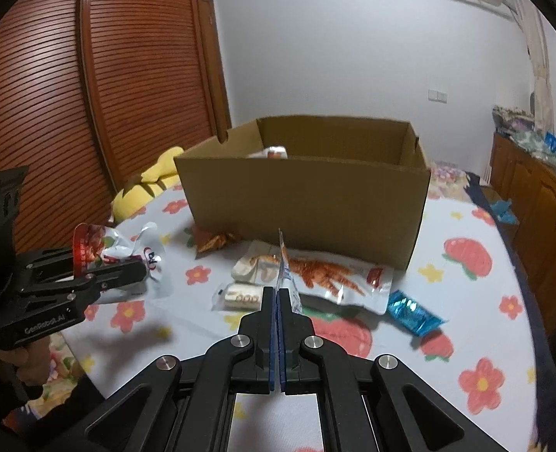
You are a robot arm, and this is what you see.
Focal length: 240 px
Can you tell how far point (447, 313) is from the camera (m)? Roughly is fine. about 0.18 metres
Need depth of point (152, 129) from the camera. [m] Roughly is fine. about 0.91 metres
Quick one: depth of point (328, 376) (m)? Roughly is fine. about 0.06 metres
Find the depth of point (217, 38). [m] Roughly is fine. about 1.75 metres
